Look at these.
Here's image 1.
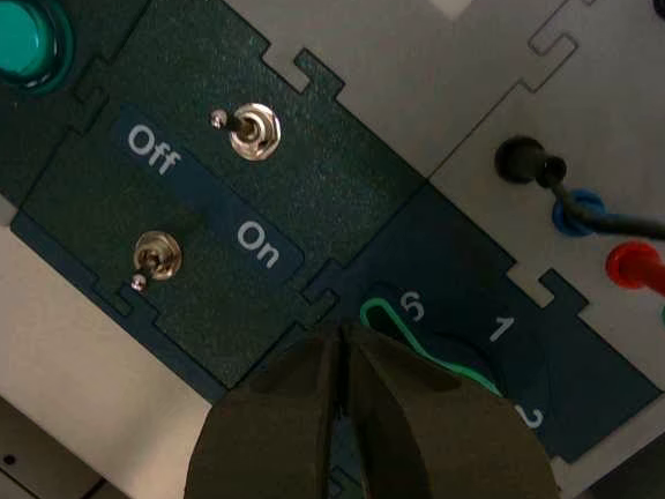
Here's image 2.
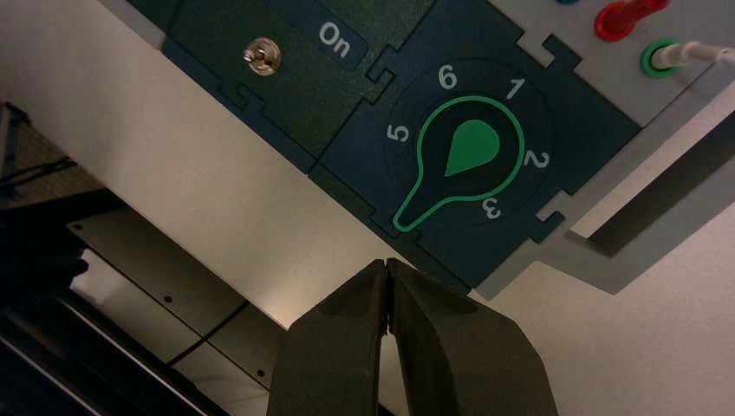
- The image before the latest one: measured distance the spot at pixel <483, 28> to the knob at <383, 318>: 8.9 centimeters
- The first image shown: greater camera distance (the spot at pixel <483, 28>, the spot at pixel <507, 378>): the spot at pixel <507, 378>
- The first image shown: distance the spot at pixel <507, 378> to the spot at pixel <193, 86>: 13.5 centimeters
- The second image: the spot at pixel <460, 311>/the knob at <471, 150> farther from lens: the knob at <471, 150>
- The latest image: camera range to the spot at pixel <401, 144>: 16.9 centimeters
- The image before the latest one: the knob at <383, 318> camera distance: 15.7 centimeters
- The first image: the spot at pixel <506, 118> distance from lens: 14.1 centimeters
